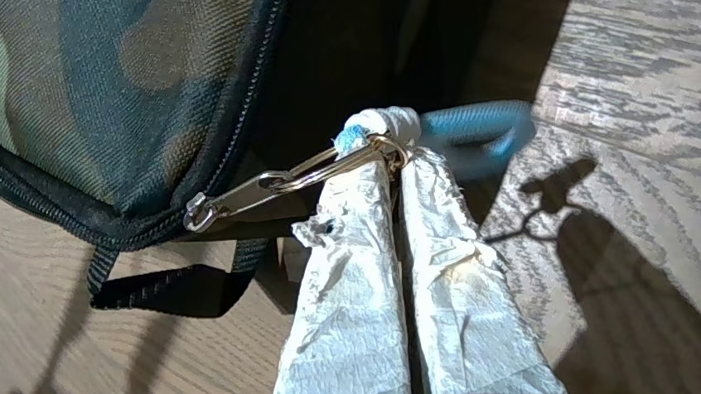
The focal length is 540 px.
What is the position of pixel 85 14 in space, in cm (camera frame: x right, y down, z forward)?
(-8.0, -5.5, 16.0)

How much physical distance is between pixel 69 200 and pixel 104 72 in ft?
0.144

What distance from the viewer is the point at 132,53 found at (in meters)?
0.151

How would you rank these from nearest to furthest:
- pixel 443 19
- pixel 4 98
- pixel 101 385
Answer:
pixel 4 98
pixel 443 19
pixel 101 385

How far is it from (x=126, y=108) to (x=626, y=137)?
0.204 metres

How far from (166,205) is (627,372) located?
206 millimetres

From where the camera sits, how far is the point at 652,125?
9.08 inches

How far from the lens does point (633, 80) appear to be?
0.234 m

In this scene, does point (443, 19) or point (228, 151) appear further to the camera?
point (443, 19)

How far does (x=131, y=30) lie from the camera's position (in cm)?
15.1

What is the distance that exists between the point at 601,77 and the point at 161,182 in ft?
0.645

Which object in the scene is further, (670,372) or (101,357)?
(101,357)

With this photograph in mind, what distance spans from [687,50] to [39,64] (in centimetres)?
25.0

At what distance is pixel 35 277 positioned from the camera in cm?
44.8

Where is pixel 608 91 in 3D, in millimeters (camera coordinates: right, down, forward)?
(116, -48, 240)

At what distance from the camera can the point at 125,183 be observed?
6.23 inches

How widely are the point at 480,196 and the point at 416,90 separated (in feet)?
0.204

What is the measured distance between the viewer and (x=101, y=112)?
159 mm

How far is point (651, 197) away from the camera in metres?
0.231

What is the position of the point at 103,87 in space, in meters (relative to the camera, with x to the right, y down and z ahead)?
(-0.074, -0.033, 0.157)

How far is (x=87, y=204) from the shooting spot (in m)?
0.167

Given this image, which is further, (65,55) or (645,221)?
(645,221)

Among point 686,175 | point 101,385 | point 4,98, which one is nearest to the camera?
point 4,98
